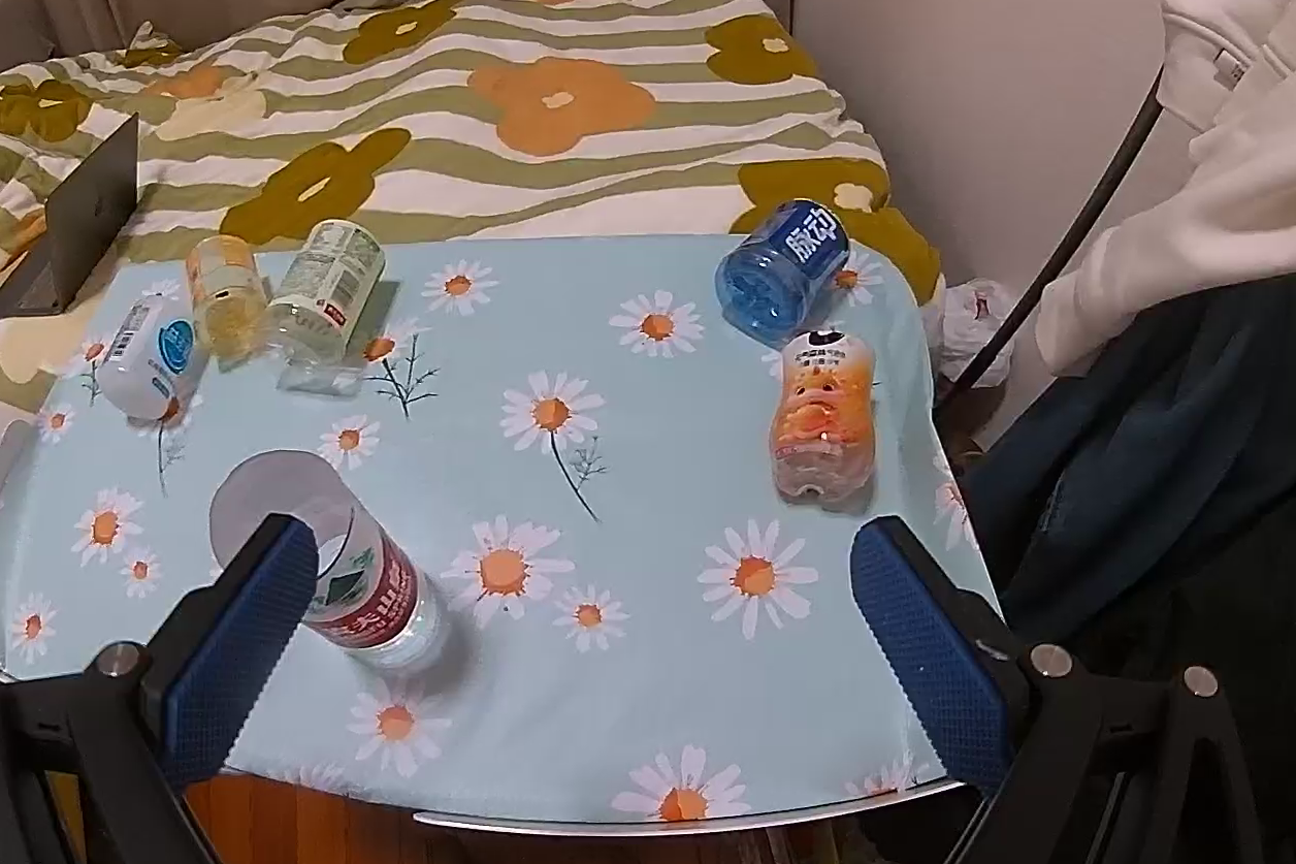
1. One person says the blue bottle at pixel (770,284) is left of the laptop in the camera view; another says right. Which word did the mistaken person use: right or left?
[A] right
[B] left
B
2. If the robot visits the laptop first and then the blue bottle at pixel (770,284), which way does it travel between them, right or left?
[A] left
[B] right
B
3. If you read the photo like a line of English text, does the white bottle at pixel (144,368) come after or before the middle?
[A] after
[B] before
B
4. If someone said the blue bottle at pixel (770,284) is nearer the camera than the laptop, would they be wrong or right?
[A] wrong
[B] right
B
